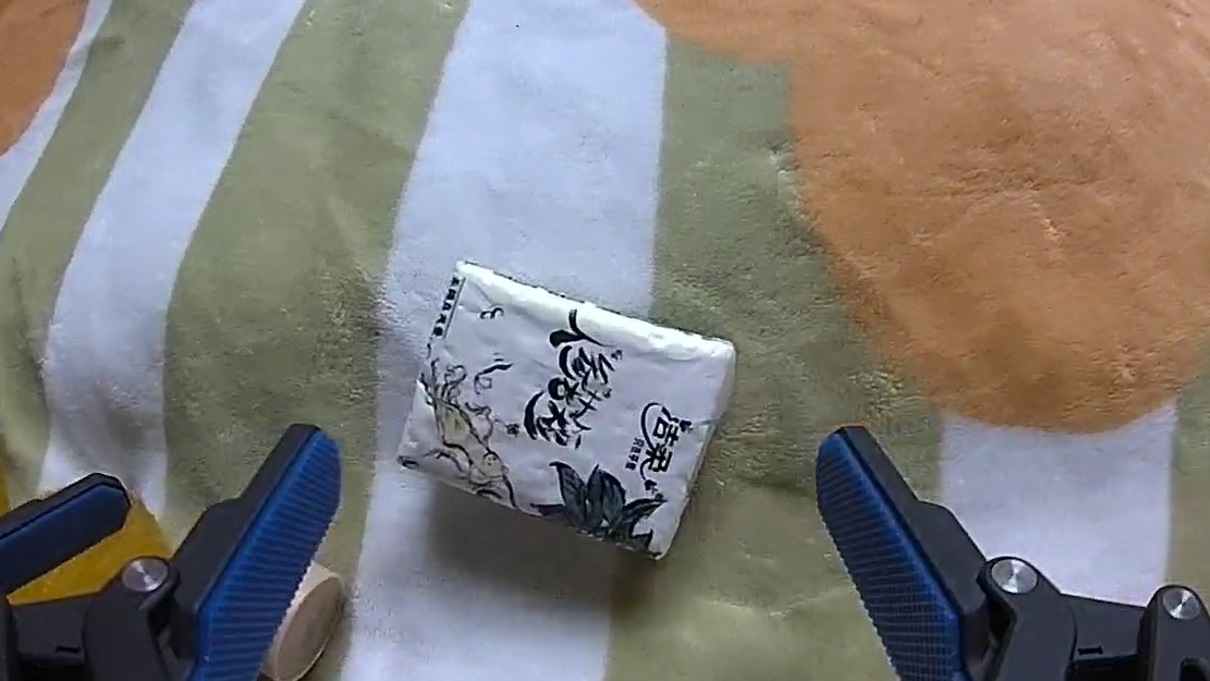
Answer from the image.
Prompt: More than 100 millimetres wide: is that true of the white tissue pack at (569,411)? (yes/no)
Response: No.

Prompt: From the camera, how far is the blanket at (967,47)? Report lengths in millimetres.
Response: 154 millimetres.

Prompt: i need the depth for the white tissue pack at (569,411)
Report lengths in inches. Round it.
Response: 5 inches.

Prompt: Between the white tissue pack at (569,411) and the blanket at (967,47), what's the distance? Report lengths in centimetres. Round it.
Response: 14 centimetres.

